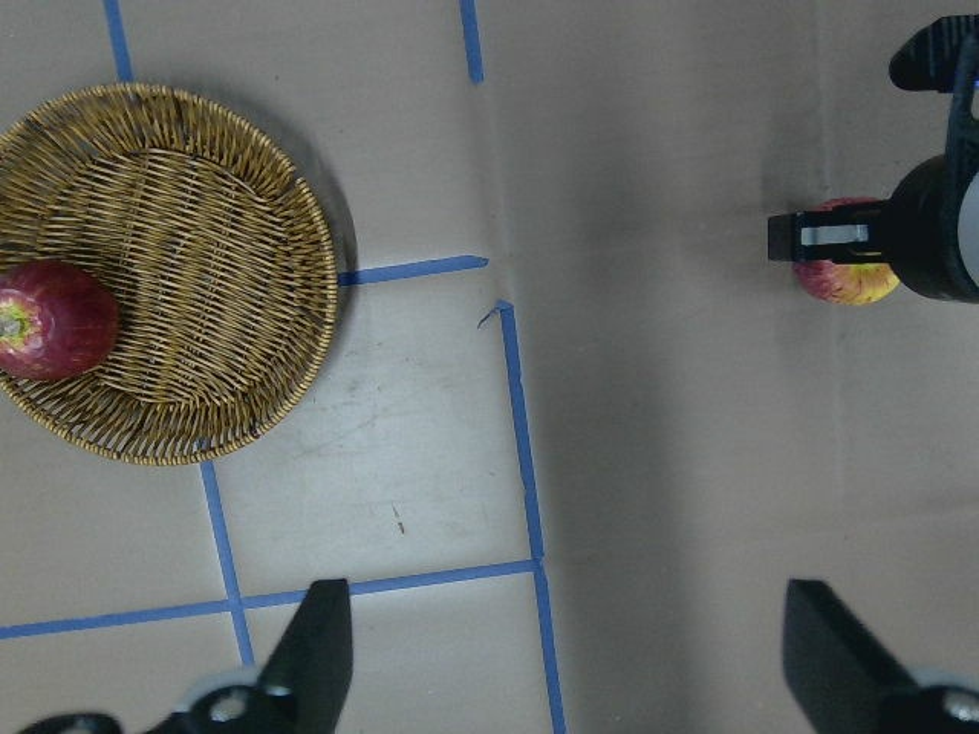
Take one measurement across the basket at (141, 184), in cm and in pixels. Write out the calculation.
Real span ~ 24.6 cm
Edge pixels: (169, 89), (169, 464)
Span in pixels = 464 - 89 = 375 px
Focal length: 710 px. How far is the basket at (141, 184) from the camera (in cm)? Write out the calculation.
Depth = focal length * real span / span in pixels = 710 * 24.6 / 375 = 46.6 cm
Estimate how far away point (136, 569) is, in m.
0.542
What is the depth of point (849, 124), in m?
0.498
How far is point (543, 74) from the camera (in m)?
0.488
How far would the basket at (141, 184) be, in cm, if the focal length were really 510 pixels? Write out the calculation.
Depth = focal length * real span / span in pixels = 510 * 24.6 / 375 = 33.5 cm
